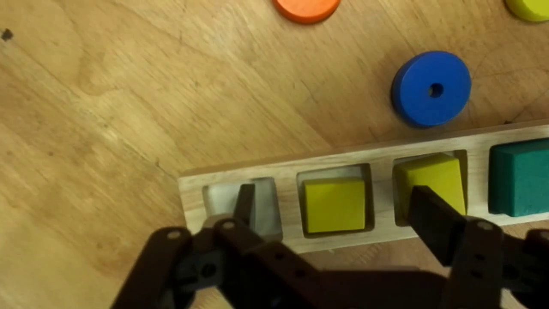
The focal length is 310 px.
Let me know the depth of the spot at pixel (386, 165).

Roughly 0.16 m

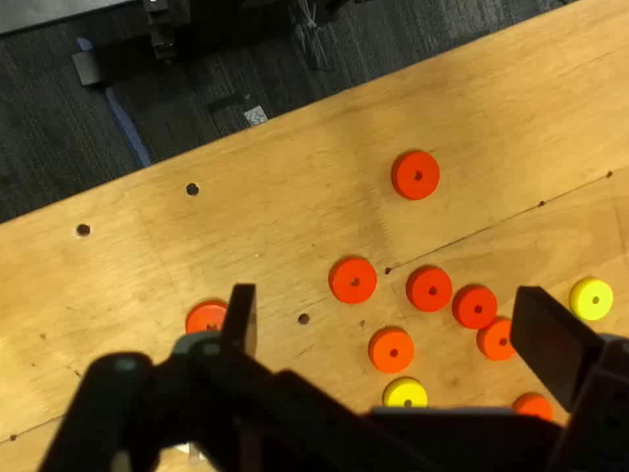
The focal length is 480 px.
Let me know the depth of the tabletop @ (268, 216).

Roughly 0.36 m

